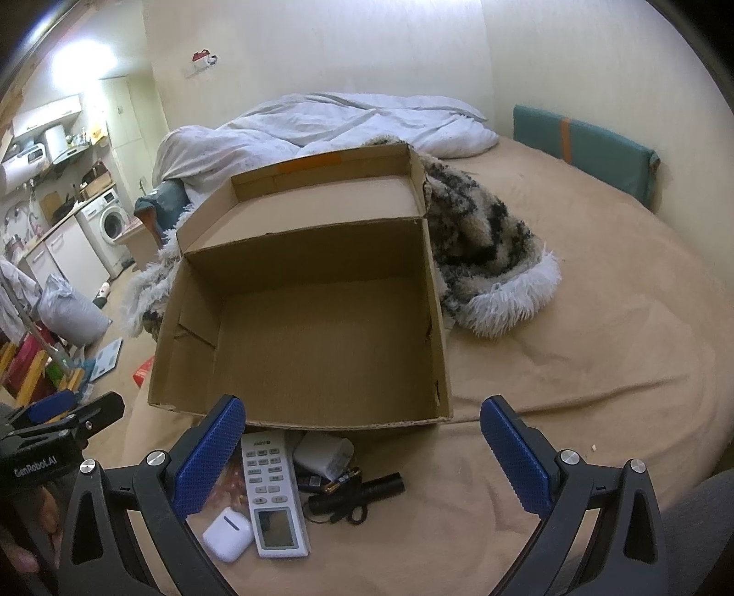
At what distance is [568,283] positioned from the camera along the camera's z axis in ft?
1.179

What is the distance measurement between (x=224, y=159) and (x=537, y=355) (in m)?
0.706

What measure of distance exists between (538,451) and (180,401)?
327 mm

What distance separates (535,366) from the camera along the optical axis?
27.7 cm

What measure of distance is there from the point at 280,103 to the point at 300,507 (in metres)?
1.657

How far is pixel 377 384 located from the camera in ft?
0.954

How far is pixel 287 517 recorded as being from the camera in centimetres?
18.5

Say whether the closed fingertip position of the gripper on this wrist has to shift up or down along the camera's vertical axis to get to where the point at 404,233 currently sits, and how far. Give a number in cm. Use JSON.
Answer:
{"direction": "up", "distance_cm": 12.0}

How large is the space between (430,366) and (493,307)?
10.0 centimetres

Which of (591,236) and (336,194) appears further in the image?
(591,236)

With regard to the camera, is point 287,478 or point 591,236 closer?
point 287,478

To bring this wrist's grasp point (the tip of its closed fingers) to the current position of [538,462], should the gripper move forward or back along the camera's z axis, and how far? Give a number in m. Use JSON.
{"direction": "back", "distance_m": 0.067}

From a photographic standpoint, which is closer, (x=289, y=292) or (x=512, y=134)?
(x=289, y=292)

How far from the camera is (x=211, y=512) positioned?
207 mm

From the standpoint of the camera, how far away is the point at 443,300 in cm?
31.6

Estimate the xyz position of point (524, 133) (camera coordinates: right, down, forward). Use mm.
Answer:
(822, -952, 1054)

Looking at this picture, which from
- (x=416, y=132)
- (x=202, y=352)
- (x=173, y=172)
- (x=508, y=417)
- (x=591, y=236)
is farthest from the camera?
(x=416, y=132)

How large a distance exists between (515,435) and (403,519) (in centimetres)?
18.0

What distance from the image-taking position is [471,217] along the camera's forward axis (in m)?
0.324

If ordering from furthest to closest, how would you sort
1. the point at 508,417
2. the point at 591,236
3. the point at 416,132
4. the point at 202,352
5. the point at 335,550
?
the point at 416,132 > the point at 591,236 > the point at 202,352 > the point at 335,550 > the point at 508,417

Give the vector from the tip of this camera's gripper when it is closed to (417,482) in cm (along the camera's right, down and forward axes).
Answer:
(4.6, 11.0, 8.9)

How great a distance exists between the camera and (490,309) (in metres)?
0.300

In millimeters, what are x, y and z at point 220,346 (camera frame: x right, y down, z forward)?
(-192, 38, 342)

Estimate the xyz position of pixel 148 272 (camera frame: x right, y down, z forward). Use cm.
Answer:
(-41.0, -8.7, 41.7)

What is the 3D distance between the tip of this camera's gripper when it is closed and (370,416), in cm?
15.8

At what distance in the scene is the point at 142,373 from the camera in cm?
83.2

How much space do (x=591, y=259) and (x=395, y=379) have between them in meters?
0.437
